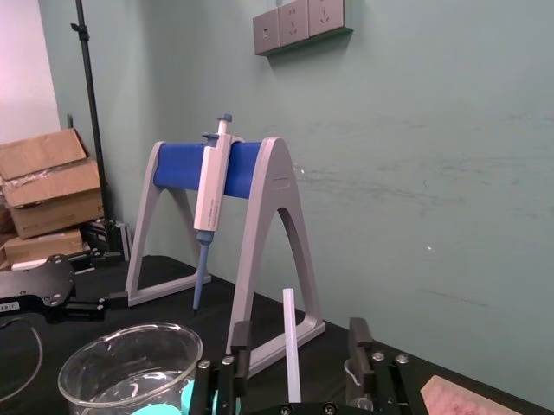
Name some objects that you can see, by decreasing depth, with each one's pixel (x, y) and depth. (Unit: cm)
1. cardboard box: [50, 184], 153.5 cm
2. cardboard box: [16, 250], 146.4 cm
3. wall power socket: [266, 26], 79.1 cm
4. wall power socket: [293, 21], 73.2 cm
5. white pipette: [216, 152], 41.0 cm
6. pipette stand: [262, 173], 37.3 cm
7. glass beaker: [355, 397], 32.0 cm
8. small clear container: [126, 371], 27.4 cm
9. turquoise round object: [186, 394], 19.7 cm

